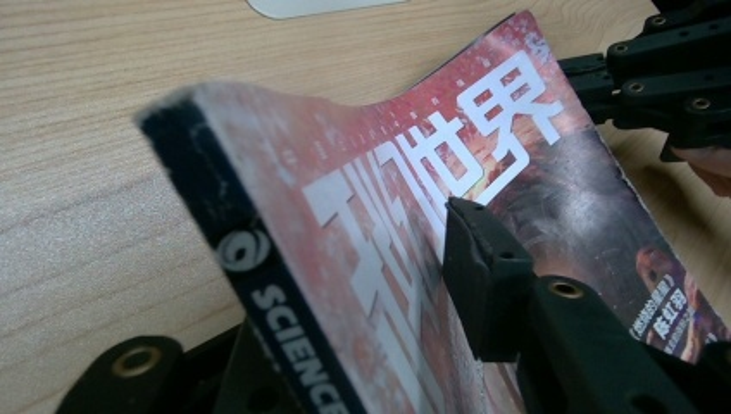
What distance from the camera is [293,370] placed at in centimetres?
4.1

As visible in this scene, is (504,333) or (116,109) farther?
(116,109)

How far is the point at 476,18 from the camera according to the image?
21.1 cm

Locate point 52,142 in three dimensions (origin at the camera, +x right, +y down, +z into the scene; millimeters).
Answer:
(-82, -17, 97)

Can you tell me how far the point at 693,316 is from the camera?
15.9 cm

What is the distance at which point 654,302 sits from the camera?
15.3 cm

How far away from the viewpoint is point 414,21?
0.185 meters

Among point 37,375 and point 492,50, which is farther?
point 492,50

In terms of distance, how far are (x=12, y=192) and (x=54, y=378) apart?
0.149 ft

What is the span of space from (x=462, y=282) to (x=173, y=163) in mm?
70

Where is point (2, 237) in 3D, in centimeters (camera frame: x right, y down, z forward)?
(-8.4, 0.7, 8.6)

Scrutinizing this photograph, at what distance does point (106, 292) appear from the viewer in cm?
9.1

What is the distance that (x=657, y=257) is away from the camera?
0.159 metres

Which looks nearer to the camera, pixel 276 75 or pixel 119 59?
pixel 119 59

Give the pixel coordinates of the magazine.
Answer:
[362, 199]

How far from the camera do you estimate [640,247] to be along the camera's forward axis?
0.157 m

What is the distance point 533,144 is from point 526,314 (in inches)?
4.00
